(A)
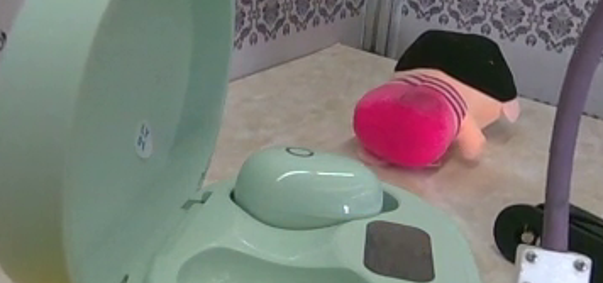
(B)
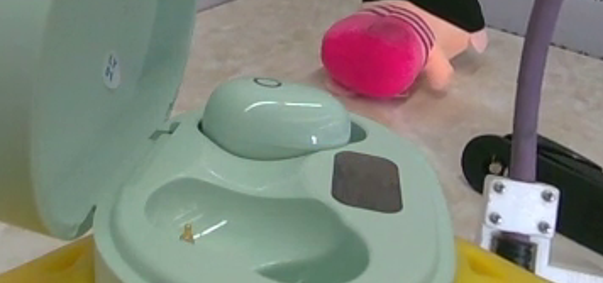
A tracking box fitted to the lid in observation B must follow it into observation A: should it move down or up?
down
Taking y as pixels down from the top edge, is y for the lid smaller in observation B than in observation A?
yes
